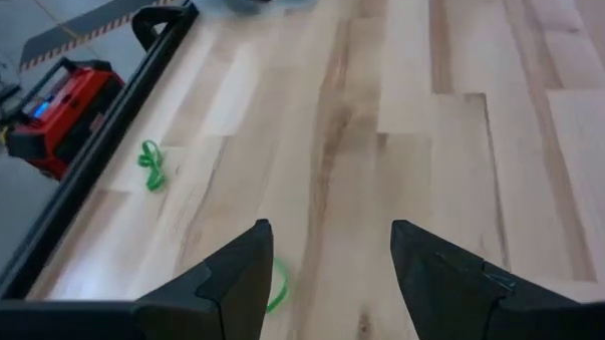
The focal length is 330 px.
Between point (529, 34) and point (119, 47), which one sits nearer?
point (529, 34)

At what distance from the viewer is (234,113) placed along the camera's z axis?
0.33m

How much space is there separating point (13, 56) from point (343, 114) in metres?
3.35

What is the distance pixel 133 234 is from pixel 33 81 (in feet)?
8.97

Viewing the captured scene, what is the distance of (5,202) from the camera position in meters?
1.61

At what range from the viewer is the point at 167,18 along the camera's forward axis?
0.44 meters

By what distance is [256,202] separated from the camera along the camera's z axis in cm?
26.7

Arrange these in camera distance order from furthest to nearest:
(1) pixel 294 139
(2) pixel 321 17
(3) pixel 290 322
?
1. (2) pixel 321 17
2. (1) pixel 294 139
3. (3) pixel 290 322

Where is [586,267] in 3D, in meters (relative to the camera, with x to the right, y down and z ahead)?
(0.166, 0.057, 0.186)

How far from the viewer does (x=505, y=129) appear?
0.820ft

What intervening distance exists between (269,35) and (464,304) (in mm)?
392

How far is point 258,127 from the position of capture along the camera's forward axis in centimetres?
31.4

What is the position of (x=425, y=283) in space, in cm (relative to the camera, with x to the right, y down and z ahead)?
(3.1, 2.9, 8.1)

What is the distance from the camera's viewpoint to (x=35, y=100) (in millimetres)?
1356

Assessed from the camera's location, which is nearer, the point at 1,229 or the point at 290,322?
the point at 290,322

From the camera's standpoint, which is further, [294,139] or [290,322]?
[294,139]

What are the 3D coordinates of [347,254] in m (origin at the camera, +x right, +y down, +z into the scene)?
(0.031, 0.058, 0.224)

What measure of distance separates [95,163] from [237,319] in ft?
1.08

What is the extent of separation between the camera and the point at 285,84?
34.1 centimetres

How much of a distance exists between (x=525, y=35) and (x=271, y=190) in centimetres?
27.4

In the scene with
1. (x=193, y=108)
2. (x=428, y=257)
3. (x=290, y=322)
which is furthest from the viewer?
(x=193, y=108)

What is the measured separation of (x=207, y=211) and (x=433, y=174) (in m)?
0.18

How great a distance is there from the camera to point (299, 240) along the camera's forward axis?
23.8cm
